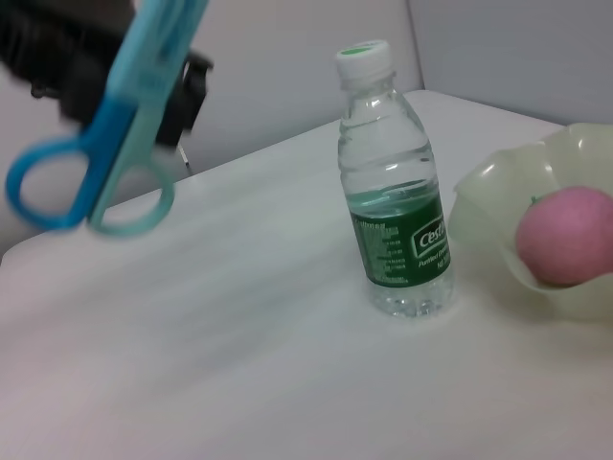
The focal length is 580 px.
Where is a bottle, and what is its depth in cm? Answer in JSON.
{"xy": [386, 158], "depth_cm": 34.1}
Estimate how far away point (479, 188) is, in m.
0.424
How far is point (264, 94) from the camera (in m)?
0.780
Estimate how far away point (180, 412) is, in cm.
37.4
